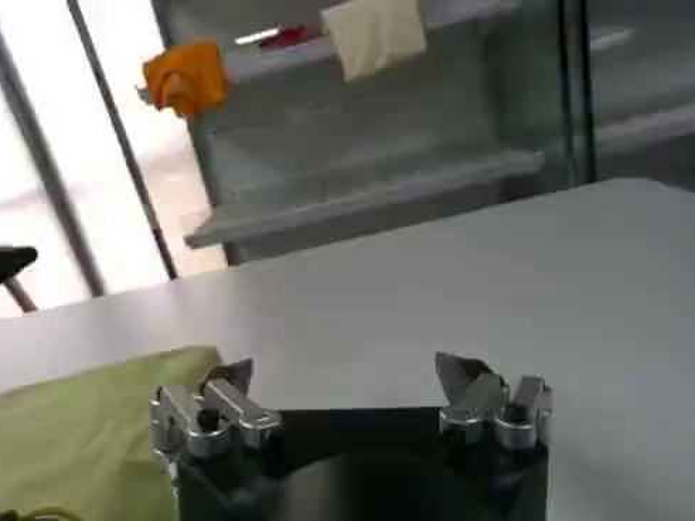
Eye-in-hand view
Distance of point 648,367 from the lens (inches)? About 10.6 in from the camera.
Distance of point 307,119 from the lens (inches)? About 57.4 in from the camera.
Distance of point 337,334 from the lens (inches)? About 15.3 in from the camera.
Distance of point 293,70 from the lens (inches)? About 55.3 in from the camera.
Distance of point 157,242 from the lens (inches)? About 43.2 in from the camera.
